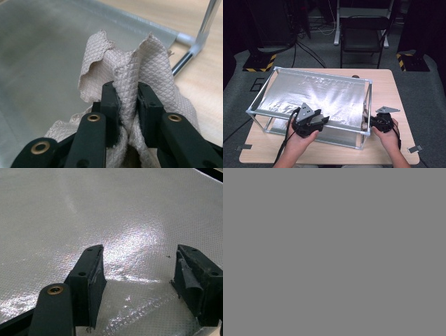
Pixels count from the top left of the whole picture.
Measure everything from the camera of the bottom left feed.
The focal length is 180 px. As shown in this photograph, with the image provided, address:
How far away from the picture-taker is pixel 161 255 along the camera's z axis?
0.172 meters

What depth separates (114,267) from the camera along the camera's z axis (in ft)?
0.540

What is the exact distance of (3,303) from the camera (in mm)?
129

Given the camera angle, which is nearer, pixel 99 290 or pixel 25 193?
pixel 99 290

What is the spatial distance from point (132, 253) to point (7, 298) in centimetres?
10.9

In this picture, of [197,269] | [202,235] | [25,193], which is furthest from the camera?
[25,193]

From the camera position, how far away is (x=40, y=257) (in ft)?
0.578

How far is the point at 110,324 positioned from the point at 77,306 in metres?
0.038

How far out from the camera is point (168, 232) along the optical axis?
19.5 cm

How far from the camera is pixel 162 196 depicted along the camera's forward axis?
0.802 feet

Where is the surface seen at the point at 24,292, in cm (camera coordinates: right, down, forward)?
(-6.4, 3.0, 13.8)

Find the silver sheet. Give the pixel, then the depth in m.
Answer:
(75, 205), 0.235 m

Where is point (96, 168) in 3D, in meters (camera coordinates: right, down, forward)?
(-0.025, -0.144, 0.311)

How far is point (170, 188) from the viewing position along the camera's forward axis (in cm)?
25.8

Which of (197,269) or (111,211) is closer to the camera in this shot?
(197,269)

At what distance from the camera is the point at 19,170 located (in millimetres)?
313

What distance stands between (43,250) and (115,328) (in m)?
0.114

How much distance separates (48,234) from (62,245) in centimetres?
2.6
